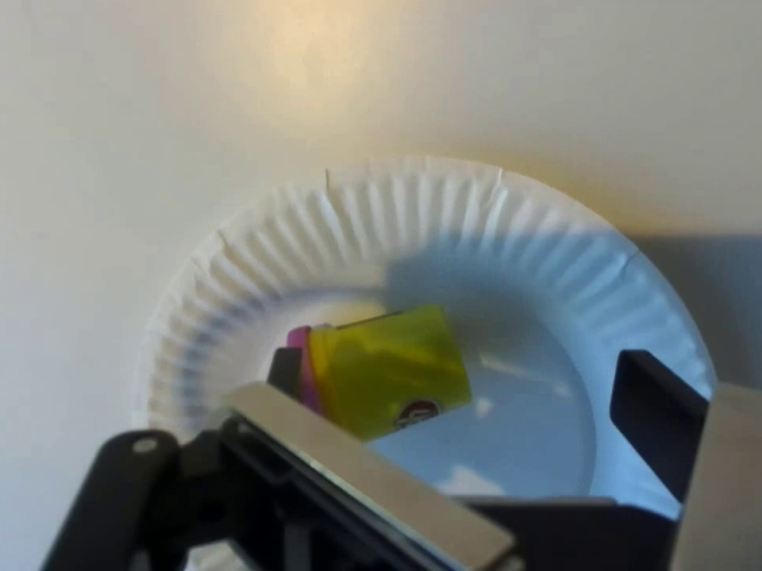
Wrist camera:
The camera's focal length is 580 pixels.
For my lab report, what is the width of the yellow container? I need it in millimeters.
48 millimeters

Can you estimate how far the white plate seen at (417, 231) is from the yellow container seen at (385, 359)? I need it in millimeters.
52 millimeters

